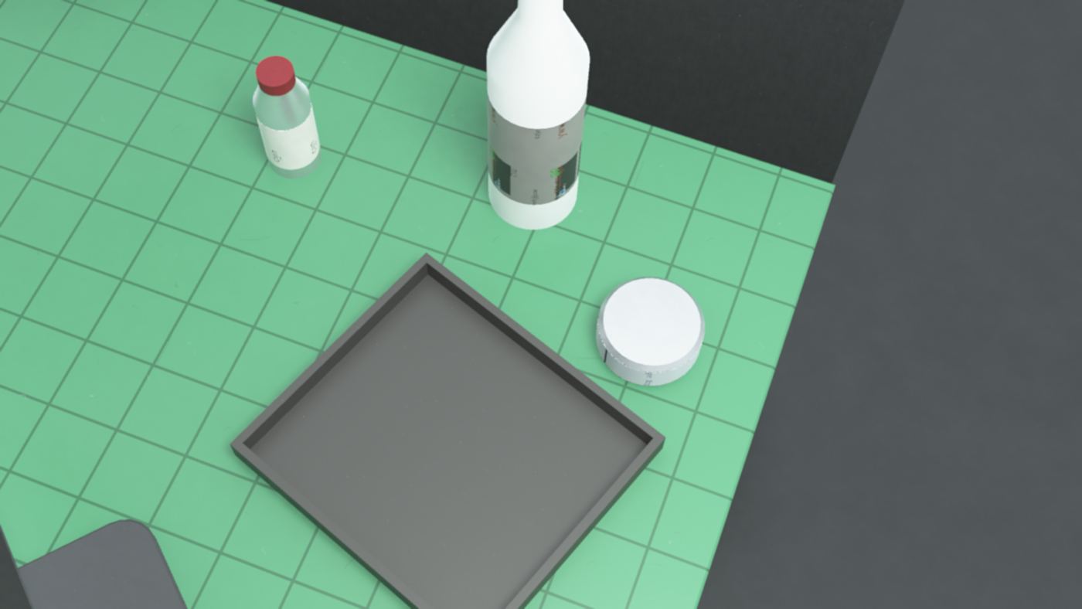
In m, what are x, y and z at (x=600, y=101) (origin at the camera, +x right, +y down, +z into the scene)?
(0.072, -0.248, 1.694)

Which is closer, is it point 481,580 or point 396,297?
point 481,580

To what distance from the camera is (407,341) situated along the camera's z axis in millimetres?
1120

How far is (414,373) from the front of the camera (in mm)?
1107

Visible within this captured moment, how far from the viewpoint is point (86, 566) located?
3.351ft

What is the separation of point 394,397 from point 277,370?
9.7 centimetres

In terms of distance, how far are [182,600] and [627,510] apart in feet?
1.106

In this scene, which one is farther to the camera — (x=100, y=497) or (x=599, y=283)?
(x=599, y=283)

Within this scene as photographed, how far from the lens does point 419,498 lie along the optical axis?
1060mm

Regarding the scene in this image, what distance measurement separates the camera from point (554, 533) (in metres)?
1.050

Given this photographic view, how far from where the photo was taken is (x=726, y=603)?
195.8 cm

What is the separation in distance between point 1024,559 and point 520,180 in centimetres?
123.2

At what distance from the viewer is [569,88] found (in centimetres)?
101.2

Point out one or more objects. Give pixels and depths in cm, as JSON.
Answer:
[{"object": "tray", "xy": [448, 447], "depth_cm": 107.9}, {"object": "bottle", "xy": [286, 119], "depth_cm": 111.5}]

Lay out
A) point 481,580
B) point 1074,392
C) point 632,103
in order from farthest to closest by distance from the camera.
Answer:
point 1074,392
point 632,103
point 481,580

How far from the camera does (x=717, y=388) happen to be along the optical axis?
43.78 inches

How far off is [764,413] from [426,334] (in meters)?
1.069

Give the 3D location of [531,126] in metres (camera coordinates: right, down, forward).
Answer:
(-0.007, -0.133, 1.039)
